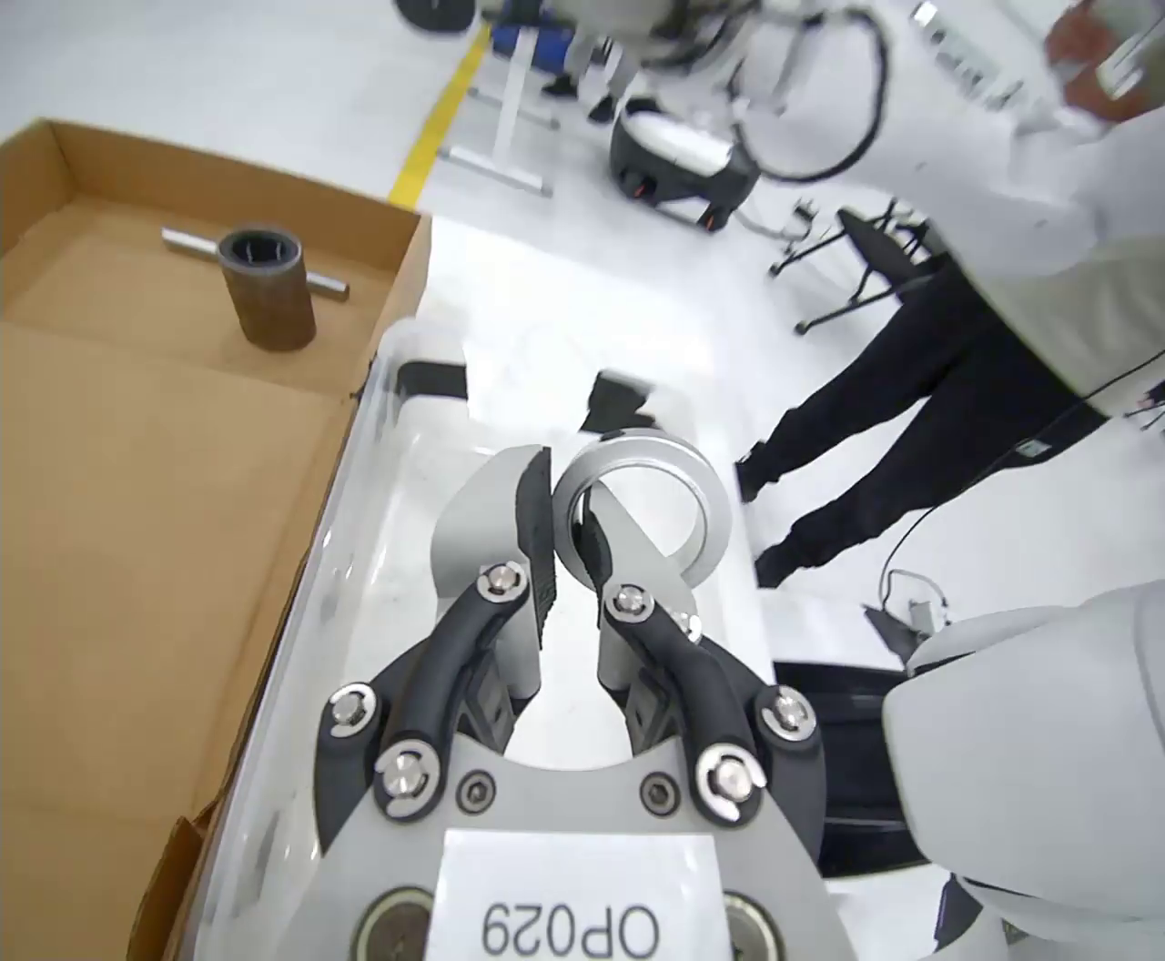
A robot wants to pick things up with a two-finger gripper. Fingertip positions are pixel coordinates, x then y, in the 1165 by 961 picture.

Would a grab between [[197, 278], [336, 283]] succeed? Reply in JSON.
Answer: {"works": true}

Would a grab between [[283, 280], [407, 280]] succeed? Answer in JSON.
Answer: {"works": false, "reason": "blocked"}

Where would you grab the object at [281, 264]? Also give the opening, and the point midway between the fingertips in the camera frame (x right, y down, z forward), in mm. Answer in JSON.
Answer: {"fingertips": [[209, 288], [323, 283]], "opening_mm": 73, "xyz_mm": [-211, -145, 301]}

